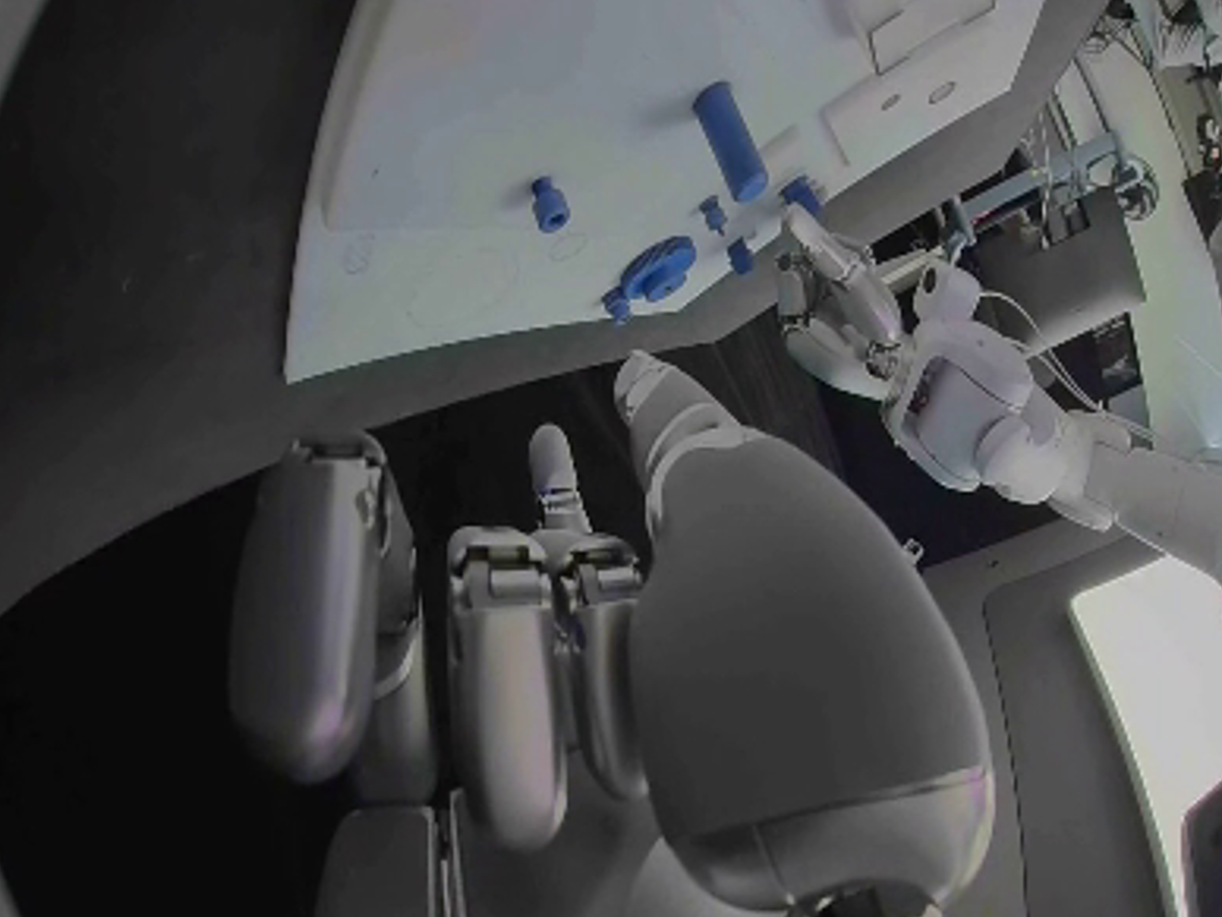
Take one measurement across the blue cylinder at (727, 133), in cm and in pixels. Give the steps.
True size ≈ 3.9 cm
Opposite edges: (708, 90), (755, 197)
Size in the image = sqrt((755 - 708)^2 + (197 - 90)^2) = 117 px
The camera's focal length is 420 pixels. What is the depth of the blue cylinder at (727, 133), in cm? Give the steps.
Depth = focal length * true size / size in the image = 420 * 3.9 / 117 = 14.0 cm
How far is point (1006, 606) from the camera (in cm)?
195.3
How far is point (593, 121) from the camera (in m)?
0.12
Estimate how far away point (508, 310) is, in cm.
25.1
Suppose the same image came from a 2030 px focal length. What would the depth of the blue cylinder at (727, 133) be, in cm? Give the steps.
Depth = focal length * true size / size in the image = 2030 * 3.9 / 117 = 67.7 cm
